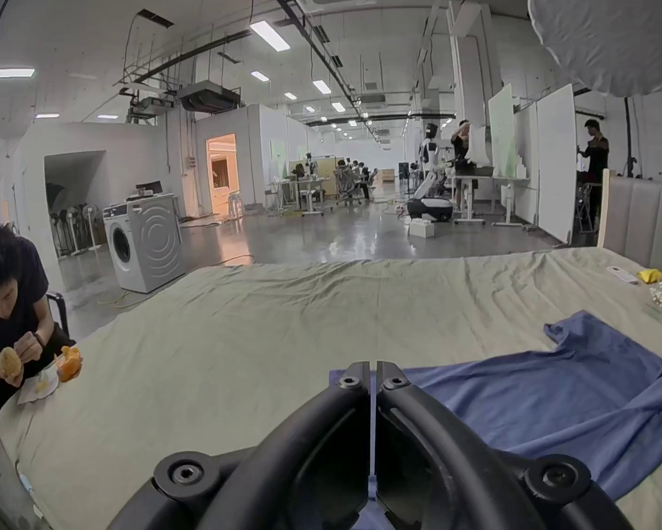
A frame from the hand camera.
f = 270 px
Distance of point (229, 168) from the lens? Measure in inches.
279.9 in
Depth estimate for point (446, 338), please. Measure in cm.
52.2 cm
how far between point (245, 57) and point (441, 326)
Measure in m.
8.108 m
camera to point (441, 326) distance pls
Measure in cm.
56.7 cm
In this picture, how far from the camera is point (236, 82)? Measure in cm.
616.7 cm
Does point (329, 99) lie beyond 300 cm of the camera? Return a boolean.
true
